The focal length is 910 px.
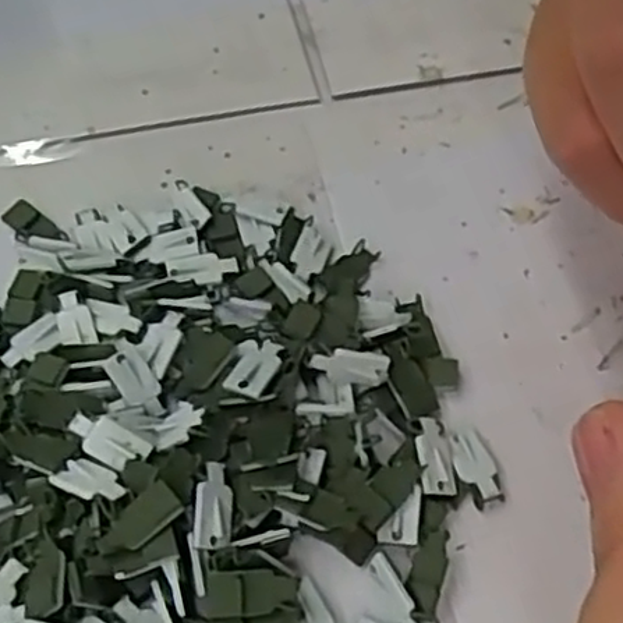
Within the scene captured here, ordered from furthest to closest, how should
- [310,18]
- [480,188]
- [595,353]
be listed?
[310,18] > [480,188] > [595,353]

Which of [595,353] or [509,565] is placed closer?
[509,565]

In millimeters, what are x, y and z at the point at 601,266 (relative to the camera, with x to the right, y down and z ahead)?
(60, -9, 191)

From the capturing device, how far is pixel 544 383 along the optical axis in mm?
175

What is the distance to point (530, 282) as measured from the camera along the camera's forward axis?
0.189 meters

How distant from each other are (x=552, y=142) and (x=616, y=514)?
69mm

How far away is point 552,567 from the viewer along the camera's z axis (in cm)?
15.5

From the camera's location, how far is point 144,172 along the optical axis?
0.204 m

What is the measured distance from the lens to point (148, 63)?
22.0 cm

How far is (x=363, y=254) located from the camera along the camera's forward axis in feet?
0.629

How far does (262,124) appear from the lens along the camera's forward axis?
0.698 feet

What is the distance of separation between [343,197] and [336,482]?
0.070 metres

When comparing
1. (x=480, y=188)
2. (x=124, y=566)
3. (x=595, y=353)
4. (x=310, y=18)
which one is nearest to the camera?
(x=124, y=566)

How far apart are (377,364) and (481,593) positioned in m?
0.043

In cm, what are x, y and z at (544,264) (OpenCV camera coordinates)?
(4.8, -1.0, 19.1)

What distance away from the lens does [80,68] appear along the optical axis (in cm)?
21.8

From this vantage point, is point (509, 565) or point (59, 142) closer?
point (509, 565)

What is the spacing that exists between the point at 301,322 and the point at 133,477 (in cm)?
4.2

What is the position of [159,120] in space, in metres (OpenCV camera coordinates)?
(-0.035, -0.045, 0.212)

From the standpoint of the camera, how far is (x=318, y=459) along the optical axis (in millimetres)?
159

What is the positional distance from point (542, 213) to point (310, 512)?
8.8 cm

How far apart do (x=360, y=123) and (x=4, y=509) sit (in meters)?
0.116

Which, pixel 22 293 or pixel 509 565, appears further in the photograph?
pixel 22 293
